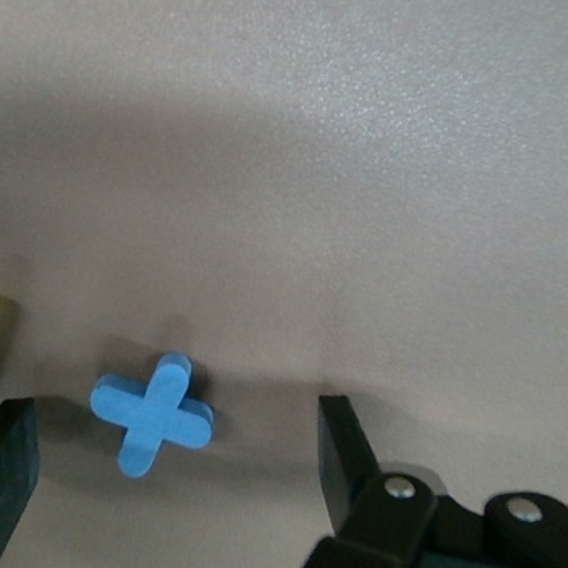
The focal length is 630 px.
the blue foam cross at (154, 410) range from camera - 14.8 centimetres
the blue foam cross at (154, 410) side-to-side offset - left: 0.4 centimetres
